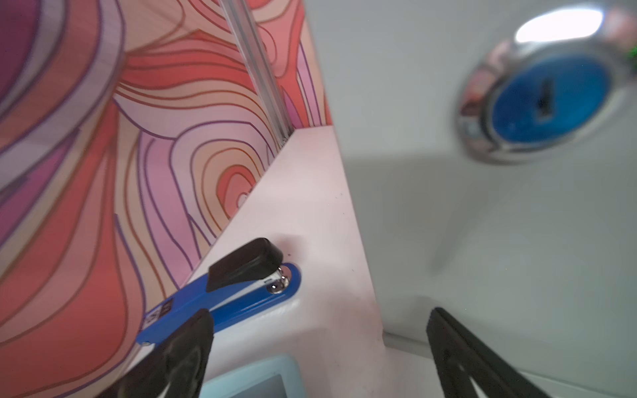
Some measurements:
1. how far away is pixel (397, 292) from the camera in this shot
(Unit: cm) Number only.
11.2
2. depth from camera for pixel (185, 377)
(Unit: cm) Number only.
8.1
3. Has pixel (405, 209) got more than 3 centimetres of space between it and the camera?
yes
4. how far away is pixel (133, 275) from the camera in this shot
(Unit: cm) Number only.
28.0
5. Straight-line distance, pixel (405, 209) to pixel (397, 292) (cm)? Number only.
5.8
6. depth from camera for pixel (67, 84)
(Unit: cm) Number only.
22.4
